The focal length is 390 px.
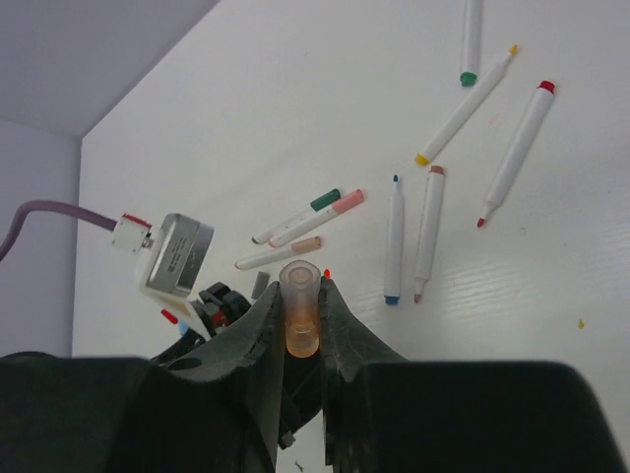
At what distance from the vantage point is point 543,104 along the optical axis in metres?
0.27

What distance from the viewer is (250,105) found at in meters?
0.50

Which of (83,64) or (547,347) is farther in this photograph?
(83,64)

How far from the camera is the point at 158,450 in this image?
3.7 centimetres

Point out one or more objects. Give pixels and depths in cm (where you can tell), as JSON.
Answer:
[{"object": "translucent orange pen cap", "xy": [300, 313], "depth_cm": 12.4}, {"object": "small grey cap", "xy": [258, 286]}]

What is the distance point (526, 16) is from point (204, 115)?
419 mm

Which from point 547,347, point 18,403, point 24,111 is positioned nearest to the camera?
point 18,403

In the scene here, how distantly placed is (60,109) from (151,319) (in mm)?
510

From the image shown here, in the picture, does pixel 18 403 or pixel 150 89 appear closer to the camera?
pixel 18 403

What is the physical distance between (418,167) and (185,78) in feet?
1.48

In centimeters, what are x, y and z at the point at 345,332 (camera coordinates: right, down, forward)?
(0.7, 2.2, 9.2)

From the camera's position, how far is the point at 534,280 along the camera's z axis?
0.27 metres

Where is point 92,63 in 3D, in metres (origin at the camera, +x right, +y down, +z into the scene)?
(-0.393, -0.307, 0.673)

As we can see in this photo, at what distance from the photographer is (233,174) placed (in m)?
0.50

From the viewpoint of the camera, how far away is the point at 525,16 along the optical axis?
11.59 inches

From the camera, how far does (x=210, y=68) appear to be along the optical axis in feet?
1.87

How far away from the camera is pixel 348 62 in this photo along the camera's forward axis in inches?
15.76

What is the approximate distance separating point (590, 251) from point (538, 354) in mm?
74
